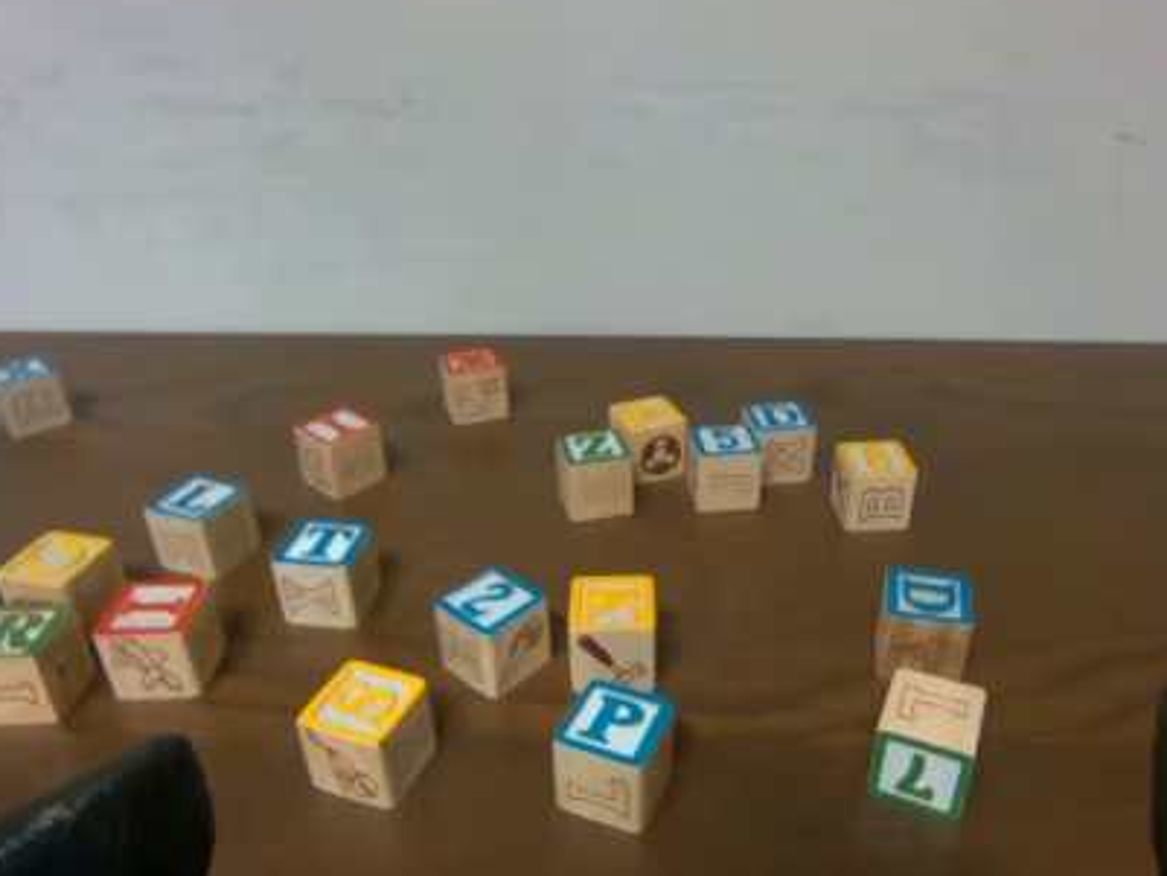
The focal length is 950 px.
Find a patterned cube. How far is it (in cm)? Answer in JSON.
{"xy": [490, 612], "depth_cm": 33.4}
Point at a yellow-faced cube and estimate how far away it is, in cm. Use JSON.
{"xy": [871, 487], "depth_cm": 42.7}
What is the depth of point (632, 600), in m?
0.342
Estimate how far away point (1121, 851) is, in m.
0.294
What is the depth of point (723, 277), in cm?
60.9
